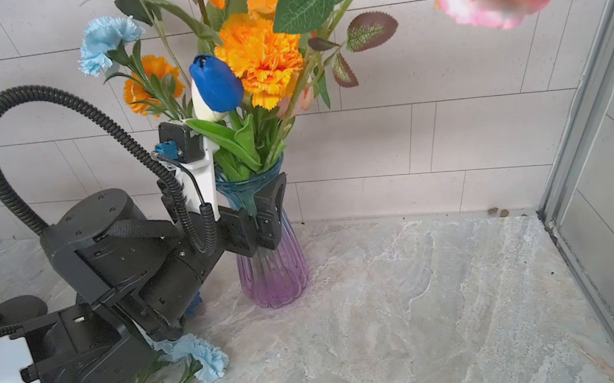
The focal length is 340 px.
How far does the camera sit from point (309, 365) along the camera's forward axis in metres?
0.434

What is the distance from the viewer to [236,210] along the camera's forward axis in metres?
0.337

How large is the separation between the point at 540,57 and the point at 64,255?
23.13 inches

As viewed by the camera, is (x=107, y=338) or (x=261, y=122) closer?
(x=107, y=338)

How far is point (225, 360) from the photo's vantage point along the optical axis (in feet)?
1.468

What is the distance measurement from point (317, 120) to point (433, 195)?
0.826 ft

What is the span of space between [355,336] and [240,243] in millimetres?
222

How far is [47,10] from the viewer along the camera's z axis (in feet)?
1.769

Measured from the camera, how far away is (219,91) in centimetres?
28.0

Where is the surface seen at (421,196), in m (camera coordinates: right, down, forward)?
(0.214, 0.011, 0.620)

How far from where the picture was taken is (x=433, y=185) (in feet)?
1.984

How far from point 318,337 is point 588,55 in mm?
526

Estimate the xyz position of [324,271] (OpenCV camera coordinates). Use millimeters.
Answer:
(31, 126, 556)

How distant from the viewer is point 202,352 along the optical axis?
42.4 centimetres

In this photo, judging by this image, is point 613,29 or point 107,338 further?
point 613,29

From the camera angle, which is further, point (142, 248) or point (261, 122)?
point (261, 122)

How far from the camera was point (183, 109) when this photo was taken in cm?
34.4

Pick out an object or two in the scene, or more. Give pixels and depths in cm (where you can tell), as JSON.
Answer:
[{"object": "purple glass vase", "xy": [272, 274]}, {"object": "light blue carnation", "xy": [205, 359], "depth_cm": 42.2}]
